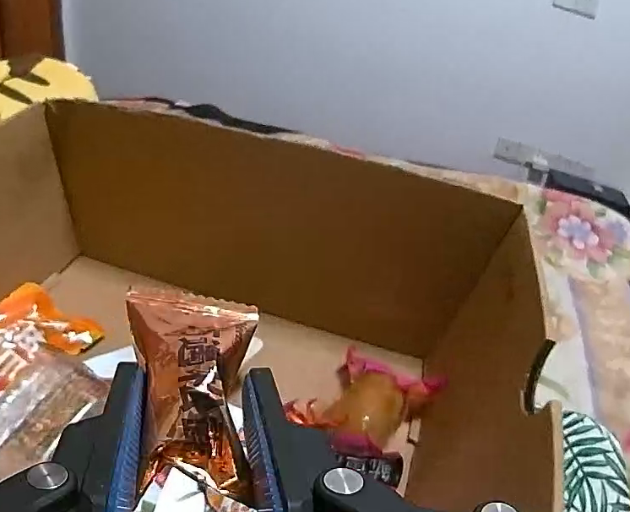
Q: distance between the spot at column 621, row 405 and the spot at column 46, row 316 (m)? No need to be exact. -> 0.78 m.
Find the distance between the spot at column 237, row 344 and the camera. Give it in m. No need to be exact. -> 0.13 m.
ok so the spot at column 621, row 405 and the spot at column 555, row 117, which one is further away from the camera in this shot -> The spot at column 555, row 117.
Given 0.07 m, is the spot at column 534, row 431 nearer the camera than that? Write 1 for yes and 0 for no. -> 0
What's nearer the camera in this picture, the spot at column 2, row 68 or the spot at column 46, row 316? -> The spot at column 46, row 316.
